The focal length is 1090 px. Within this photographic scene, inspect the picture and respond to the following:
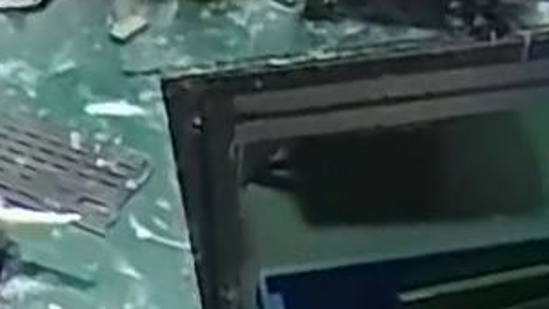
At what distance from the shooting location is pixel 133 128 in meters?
0.556

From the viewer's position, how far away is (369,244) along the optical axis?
1.611 m

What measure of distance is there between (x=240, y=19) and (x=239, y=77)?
0.044 m

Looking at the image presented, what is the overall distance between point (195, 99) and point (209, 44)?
3.2 centimetres

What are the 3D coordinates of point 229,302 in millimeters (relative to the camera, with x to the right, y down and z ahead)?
(-29, 97, 719)

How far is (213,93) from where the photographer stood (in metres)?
0.600

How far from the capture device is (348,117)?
0.642 m

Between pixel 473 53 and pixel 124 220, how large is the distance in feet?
0.756

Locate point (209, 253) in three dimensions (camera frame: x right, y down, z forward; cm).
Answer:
(-4.1, 6.3, 69.2)

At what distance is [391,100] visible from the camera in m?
0.637

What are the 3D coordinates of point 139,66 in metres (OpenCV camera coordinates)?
(-0.074, -0.048, 0.594)

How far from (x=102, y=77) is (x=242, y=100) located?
7.9 centimetres

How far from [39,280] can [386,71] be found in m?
0.241

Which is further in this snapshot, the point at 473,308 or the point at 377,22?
the point at 473,308

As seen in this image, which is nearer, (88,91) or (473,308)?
(88,91)

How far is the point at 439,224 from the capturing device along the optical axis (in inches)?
63.03

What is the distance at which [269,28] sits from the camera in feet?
2.009

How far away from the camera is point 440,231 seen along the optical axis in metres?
1.612

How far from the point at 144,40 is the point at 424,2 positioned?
0.166m

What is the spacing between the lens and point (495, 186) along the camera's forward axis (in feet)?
5.139
